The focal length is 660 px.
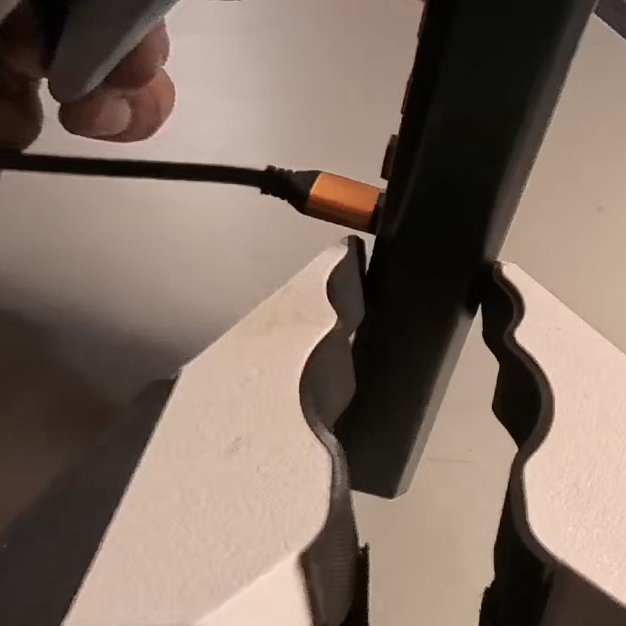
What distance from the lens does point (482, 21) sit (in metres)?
0.094

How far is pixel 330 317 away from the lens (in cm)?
11.1

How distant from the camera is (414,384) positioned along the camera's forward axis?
5.59 inches

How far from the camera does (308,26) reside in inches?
16.60

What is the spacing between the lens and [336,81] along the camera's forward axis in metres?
0.381

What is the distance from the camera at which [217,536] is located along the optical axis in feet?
0.250
